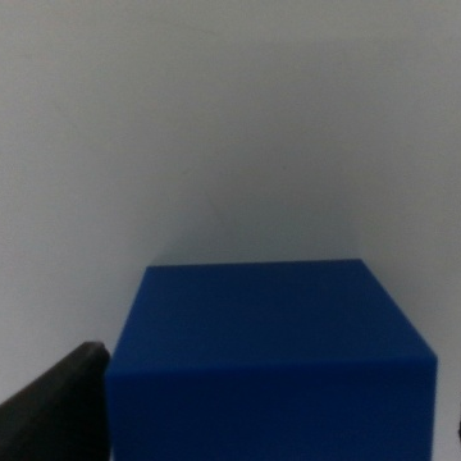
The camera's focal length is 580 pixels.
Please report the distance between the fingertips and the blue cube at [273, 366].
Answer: 2.2 cm
